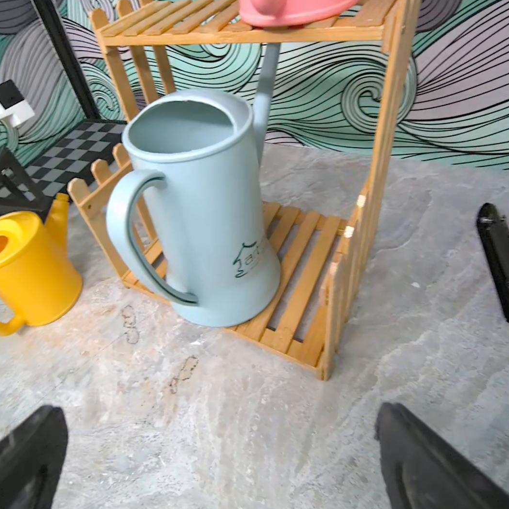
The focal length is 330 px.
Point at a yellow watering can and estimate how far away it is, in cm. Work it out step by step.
Pixel: (22, 270)
Edge pixels: (2, 216), (33, 326)
Size in pixels = √((33 − 2)² + (326 − 216)²) = 114 px
Real size ≈ 14.2 cm
Distance from the camera = focal length × real size ÷ size in pixels = 330 × 14.2 ÷ 114 = 41.1 cm
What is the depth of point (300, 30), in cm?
23.6
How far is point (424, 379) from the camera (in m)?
0.313
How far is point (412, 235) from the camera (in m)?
0.427
